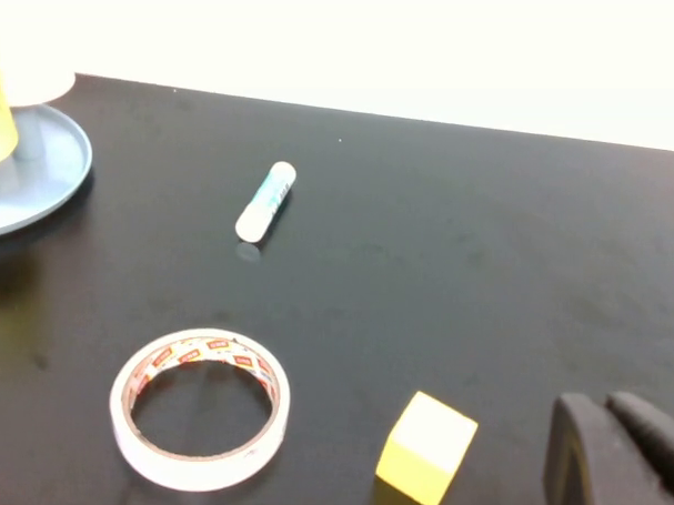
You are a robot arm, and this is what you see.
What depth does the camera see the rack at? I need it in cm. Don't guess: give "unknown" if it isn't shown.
unknown

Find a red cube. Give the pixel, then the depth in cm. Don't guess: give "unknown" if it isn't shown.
unknown

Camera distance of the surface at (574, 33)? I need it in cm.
63.0

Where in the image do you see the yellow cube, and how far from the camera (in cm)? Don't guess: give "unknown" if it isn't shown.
(425, 450), 32.7 cm

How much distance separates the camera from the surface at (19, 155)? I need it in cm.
49.4

